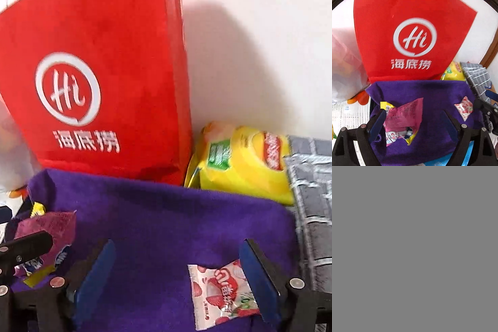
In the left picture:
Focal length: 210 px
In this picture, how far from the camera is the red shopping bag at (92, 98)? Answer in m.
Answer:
That's 0.184 m.
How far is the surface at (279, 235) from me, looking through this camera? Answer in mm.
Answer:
The camera is 181 mm from the surface at (279, 235).
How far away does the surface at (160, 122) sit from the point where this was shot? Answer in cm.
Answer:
I'd estimate 18.7 cm.
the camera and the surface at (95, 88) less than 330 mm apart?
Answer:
yep
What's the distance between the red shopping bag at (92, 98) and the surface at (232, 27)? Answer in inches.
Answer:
It comes to 7.5 in.
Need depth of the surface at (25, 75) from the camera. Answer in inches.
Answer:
Close to 6.8 in.
